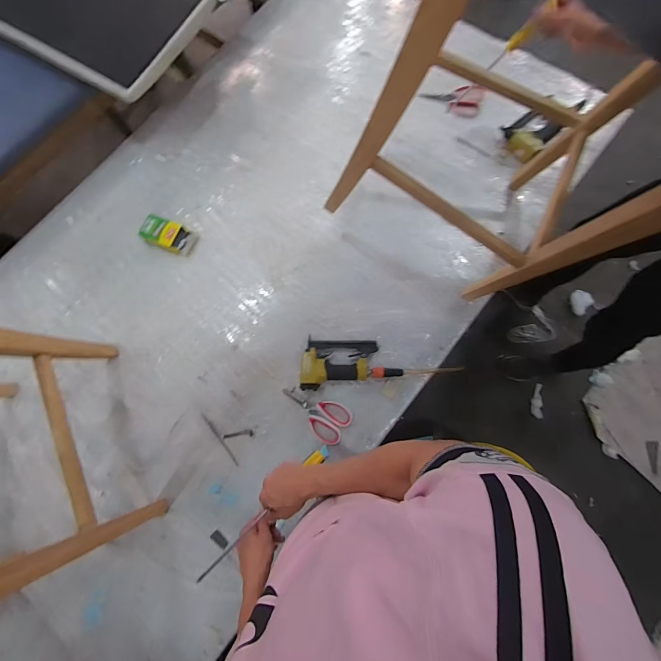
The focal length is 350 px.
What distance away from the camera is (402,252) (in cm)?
98.5

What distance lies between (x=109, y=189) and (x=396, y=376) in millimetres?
1040

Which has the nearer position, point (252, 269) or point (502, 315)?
point (252, 269)

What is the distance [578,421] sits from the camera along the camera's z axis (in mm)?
1383

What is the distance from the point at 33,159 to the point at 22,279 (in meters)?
0.44

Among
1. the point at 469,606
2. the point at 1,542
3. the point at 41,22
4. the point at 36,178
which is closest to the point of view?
the point at 469,606

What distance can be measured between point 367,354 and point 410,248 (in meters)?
0.33

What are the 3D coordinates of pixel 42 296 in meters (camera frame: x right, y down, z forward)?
(-0.812, -0.096, 0.976)

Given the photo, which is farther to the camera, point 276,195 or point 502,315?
point 502,315

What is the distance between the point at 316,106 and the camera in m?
1.11

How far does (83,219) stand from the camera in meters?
1.05

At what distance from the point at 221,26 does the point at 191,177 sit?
32.15 inches

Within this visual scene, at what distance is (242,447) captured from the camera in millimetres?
861

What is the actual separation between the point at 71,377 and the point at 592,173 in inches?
107.86

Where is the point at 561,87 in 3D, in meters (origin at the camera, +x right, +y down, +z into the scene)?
(0.687, -0.722, 1.030)

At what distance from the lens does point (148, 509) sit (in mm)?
765

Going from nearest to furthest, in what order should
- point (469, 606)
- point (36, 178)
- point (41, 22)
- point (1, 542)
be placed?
point (469, 606), point (1, 542), point (41, 22), point (36, 178)

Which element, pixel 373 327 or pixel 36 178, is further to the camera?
pixel 36 178

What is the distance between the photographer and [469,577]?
18.5 cm

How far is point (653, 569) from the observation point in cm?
130.9

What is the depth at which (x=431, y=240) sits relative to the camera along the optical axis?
0.95 meters

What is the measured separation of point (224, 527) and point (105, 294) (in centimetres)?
71.4

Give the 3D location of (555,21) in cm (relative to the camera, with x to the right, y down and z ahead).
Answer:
(47.9, -65.9, 73.8)
